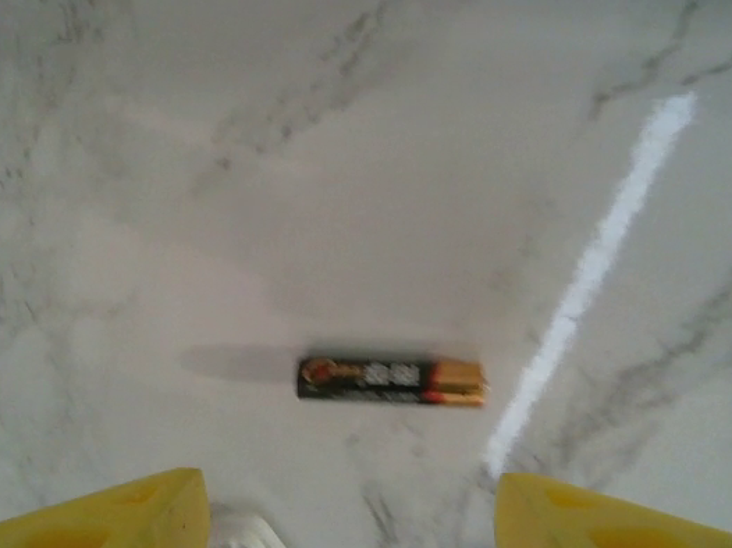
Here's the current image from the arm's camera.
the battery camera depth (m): 0.125
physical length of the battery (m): 0.042
